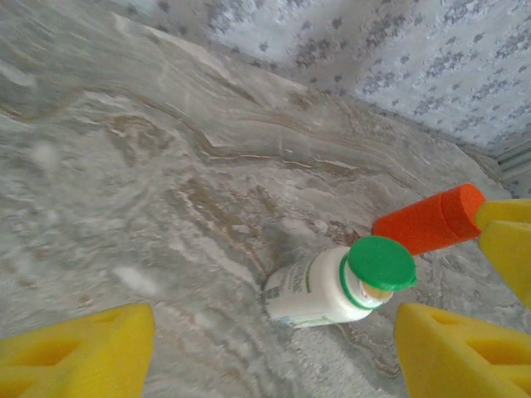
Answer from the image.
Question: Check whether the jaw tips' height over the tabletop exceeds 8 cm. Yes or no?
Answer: Yes.

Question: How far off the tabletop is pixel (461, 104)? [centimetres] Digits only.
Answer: 6

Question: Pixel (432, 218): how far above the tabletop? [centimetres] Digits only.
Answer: 8

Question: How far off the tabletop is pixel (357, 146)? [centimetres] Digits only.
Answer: 0

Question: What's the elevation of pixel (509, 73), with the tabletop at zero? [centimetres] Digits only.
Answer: 13

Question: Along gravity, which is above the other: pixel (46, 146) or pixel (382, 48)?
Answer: pixel (382, 48)

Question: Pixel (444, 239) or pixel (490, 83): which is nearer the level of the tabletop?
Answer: pixel (444, 239)

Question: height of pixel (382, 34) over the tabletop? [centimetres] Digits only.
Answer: 9

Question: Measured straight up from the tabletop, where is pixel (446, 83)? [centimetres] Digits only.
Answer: 8

